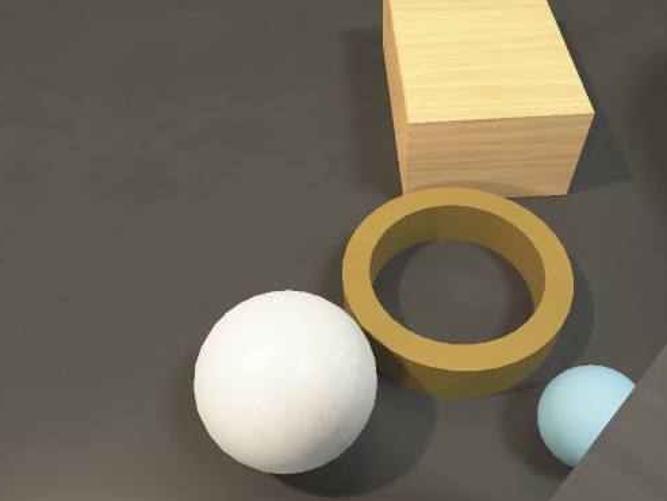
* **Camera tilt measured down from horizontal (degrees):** 50
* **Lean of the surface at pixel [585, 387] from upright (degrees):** 66
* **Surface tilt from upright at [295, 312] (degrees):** 69
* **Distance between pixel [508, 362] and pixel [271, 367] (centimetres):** 9.7
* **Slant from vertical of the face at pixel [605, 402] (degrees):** 81
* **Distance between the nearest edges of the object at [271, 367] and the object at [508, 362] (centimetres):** 0.8
